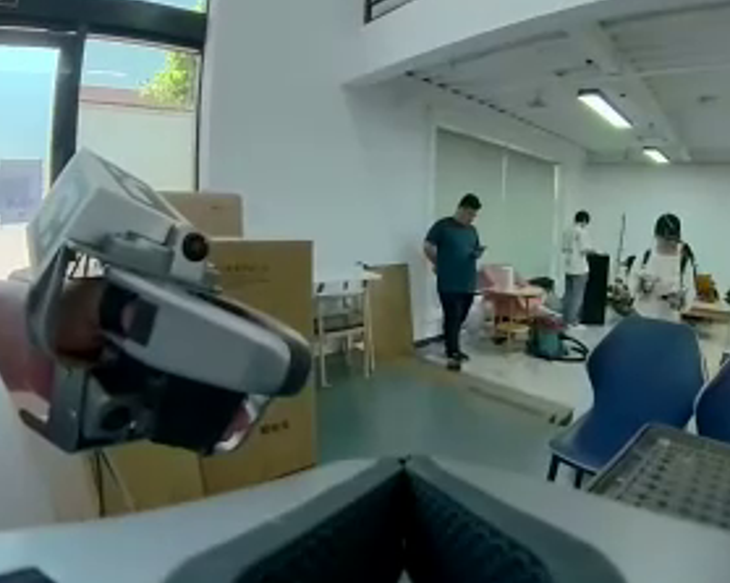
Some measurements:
Along the camera's viewing axis, the spot at column 673, row 362 is 1.11 metres out.
Along the camera's viewing axis, the spot at column 223, row 24 is 2.50 metres out.
Along the camera's viewing axis, the spot at column 147, row 79 is 2.55 metres out.
Along the camera's viewing axis, the spot at column 406, row 22 is 2.52 metres out.
Along the camera's viewing axis, the spot at column 511, row 275 is 4.13 metres out.
Along the camera's viewing axis, the spot at column 668, row 194 is 4.58 metres out.
In this image, the depth of the spot at column 412, row 173 is roughly 3.83 metres.
The straight-line distance between the spot at column 673, row 362 and the spot at column 147, row 79 is 3.54 metres.
